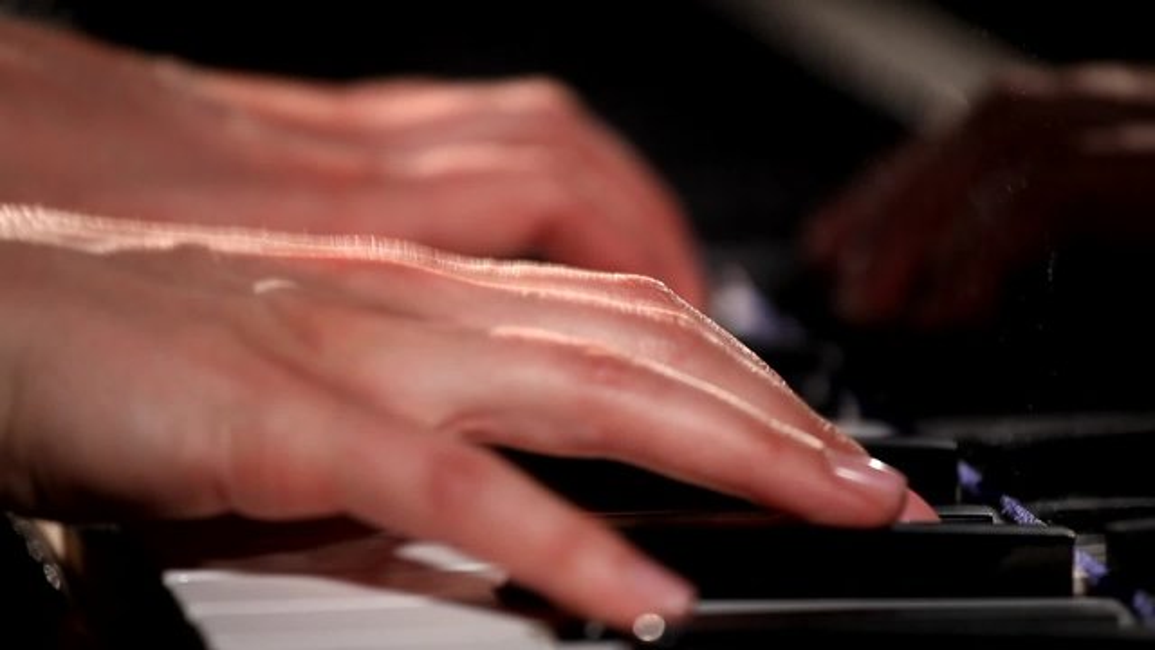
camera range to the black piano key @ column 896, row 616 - 18.4 inches
